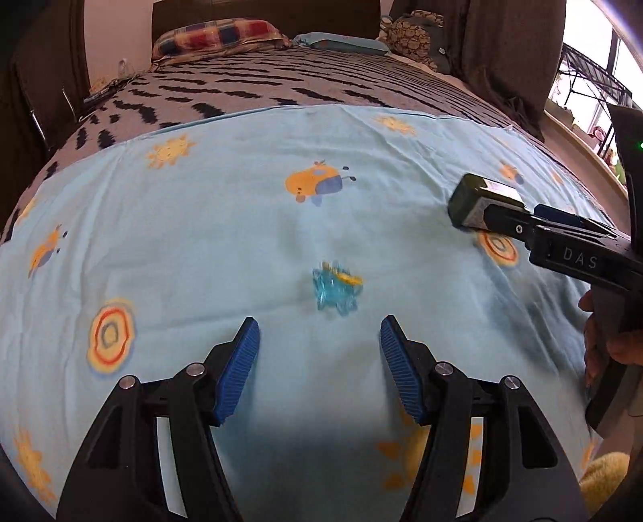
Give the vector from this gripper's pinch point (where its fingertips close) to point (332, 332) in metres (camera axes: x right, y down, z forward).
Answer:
(0.006, 0.002, -0.010)

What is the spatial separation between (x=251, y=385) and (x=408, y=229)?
0.141m

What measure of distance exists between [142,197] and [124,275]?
0.283 feet

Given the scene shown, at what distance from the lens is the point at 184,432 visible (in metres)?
0.045

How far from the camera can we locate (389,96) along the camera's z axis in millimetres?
397

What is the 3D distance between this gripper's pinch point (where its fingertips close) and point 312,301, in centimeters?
1.3

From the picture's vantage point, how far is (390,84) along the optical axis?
48.2 centimetres

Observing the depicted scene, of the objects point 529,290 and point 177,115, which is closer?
point 529,290

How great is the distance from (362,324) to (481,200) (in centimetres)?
12.8

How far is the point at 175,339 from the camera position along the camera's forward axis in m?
0.108

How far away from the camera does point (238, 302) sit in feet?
0.413

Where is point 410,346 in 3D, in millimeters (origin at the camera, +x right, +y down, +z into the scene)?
(35, 35, 90)

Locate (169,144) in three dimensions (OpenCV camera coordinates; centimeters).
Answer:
(-18.4, -13.8, 23.4)

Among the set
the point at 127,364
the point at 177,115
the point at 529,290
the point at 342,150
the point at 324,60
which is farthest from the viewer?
the point at 324,60

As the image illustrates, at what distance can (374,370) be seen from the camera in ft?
0.360

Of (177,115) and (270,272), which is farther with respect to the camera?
(177,115)

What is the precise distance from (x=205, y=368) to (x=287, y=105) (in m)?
0.358

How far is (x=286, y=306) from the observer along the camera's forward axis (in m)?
0.128

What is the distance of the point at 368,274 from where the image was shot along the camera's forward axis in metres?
0.144

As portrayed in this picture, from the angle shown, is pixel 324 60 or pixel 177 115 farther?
pixel 324 60

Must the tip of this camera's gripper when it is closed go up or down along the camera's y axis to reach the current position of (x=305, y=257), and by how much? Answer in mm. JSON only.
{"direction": "up", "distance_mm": 36}

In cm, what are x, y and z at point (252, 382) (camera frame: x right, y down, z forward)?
(-3.2, 5.7, 10.1)

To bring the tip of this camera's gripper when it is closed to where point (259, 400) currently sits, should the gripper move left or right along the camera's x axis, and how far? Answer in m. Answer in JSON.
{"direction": "left", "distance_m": 0.028}

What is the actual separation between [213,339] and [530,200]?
1.181 ft

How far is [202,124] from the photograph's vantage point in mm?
268

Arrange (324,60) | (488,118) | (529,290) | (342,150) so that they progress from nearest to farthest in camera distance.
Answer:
1. (529,290)
2. (342,150)
3. (488,118)
4. (324,60)

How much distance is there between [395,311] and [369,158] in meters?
0.157
